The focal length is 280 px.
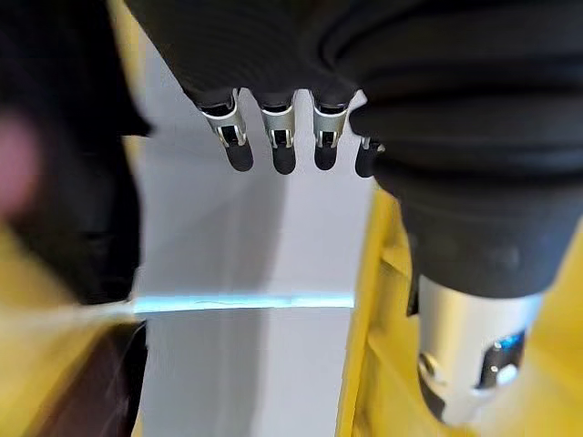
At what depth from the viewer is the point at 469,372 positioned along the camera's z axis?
0.08m

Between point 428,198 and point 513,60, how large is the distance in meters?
0.03

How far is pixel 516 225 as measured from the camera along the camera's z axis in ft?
0.20

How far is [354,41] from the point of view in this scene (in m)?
0.07

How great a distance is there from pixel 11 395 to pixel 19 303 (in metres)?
0.05

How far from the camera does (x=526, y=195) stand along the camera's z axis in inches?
2.30

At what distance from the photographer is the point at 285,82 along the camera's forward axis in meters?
0.09

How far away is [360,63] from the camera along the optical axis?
2.63 inches

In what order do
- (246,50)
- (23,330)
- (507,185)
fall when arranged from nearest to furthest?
(507,185) → (246,50) → (23,330)

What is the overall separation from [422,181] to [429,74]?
2.2 cm

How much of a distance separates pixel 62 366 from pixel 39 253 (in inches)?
2.46

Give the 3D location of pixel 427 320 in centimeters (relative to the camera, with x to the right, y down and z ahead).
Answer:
(4.0, 2.6, 8.8)

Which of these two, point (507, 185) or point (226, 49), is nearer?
point (507, 185)

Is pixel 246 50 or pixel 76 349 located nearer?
pixel 246 50

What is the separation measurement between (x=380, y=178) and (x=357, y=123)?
15 millimetres

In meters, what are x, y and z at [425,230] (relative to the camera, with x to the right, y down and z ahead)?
(0.034, -0.001, 0.075)

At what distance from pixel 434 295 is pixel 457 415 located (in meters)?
0.04

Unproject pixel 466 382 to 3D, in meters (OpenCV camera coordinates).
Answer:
(0.048, 0.042, 0.081)

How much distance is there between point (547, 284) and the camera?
2.67 inches

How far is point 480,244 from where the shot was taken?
7.0 cm

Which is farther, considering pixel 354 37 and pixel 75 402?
pixel 75 402

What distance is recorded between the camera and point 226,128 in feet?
0.51

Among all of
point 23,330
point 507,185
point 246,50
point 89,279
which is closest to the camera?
point 507,185
